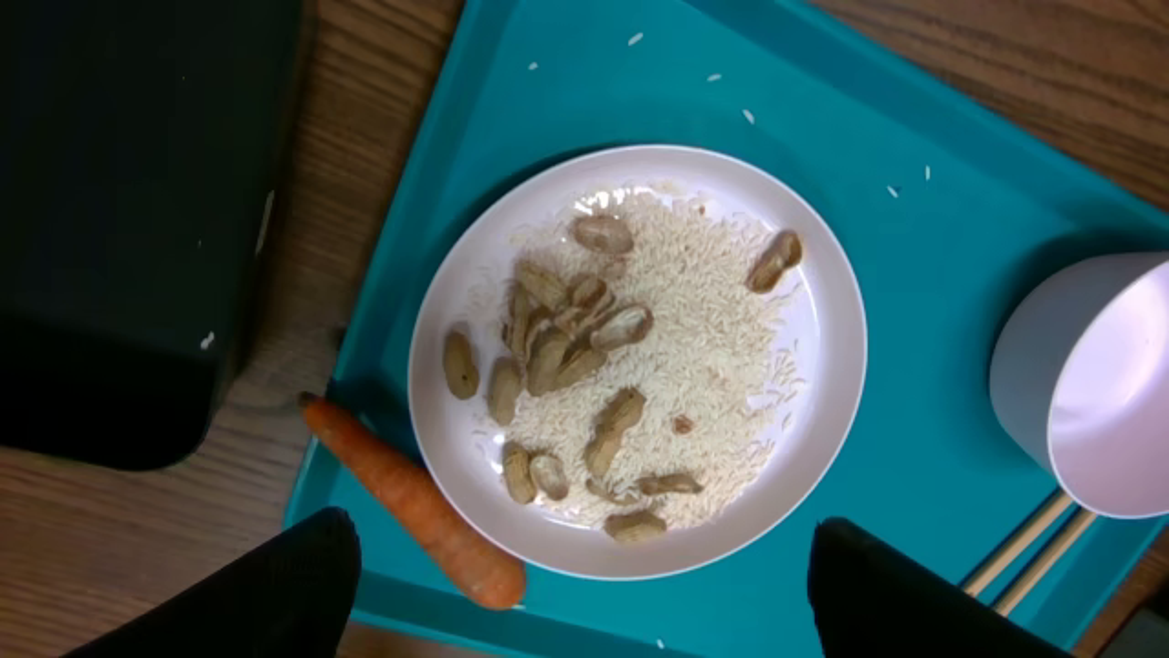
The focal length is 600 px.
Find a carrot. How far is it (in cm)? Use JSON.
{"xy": [481, 567], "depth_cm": 24.5}
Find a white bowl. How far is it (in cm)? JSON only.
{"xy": [570, 549], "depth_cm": 26.3}
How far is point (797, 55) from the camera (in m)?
0.223
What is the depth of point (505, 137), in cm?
22.0
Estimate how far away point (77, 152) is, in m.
0.205
